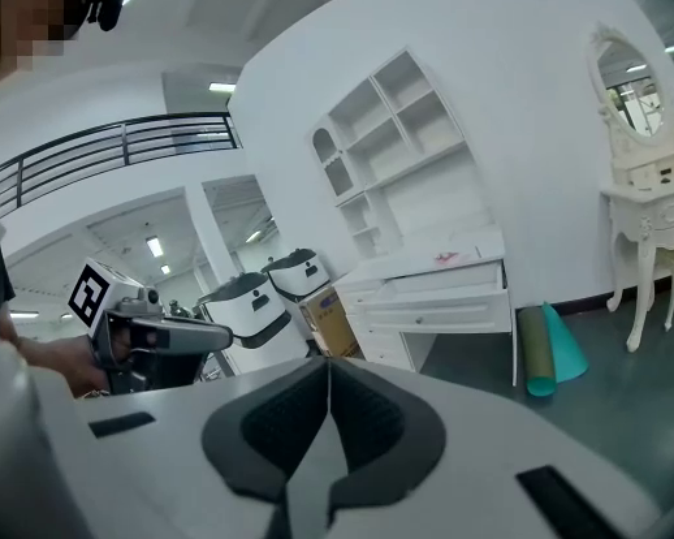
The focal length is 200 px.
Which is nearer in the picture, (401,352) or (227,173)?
(401,352)

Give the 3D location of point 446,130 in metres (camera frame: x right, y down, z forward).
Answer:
(0.704, -0.863, 0.989)

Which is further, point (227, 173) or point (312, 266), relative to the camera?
point (227, 173)

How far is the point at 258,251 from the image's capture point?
537.8 cm

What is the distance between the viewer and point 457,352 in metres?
1.23

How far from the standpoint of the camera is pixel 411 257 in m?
1.15

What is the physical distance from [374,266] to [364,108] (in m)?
1.18

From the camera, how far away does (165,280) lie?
15.635ft

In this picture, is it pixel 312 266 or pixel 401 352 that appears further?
pixel 312 266

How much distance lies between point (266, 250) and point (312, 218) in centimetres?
361.6

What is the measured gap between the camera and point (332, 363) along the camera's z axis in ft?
0.34

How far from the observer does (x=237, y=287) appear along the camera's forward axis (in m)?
1.31

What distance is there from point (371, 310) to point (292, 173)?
1.84m

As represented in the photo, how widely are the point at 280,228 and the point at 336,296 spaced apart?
1432 mm

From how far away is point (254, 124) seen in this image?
2099 mm

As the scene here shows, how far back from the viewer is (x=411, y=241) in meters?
1.47

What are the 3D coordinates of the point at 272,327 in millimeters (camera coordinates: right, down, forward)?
(-486, 444, 1423)

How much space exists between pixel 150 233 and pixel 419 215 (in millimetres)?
4187

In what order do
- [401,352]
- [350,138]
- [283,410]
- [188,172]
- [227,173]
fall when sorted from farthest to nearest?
[227,173], [188,172], [350,138], [401,352], [283,410]

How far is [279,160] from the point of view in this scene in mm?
2076

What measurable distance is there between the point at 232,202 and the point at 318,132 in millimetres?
2755

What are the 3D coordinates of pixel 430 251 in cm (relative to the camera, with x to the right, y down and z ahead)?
(54.3, -9.9, 108.9)

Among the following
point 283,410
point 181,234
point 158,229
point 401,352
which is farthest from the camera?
point 181,234
